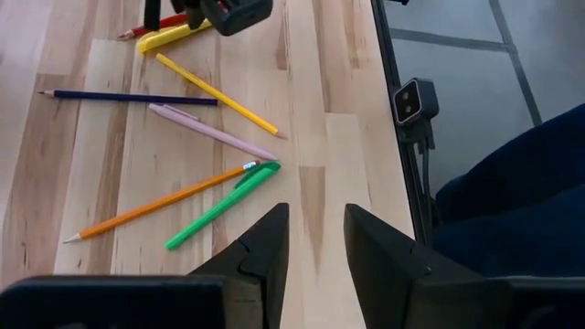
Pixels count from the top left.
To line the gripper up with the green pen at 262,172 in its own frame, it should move 4.5cm left and 5.8cm down.
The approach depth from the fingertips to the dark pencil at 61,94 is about 20.8cm.
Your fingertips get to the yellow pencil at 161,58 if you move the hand 16.4cm left, 5.8cm up and 26.2cm forward.
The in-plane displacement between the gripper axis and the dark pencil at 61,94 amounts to 24.8cm left and 2.3cm up.
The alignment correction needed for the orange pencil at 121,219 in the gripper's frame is 17.5cm left and 8.6cm down.
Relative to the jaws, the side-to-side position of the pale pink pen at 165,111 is 14.9cm left.
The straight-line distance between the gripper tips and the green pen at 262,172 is 21.3cm.
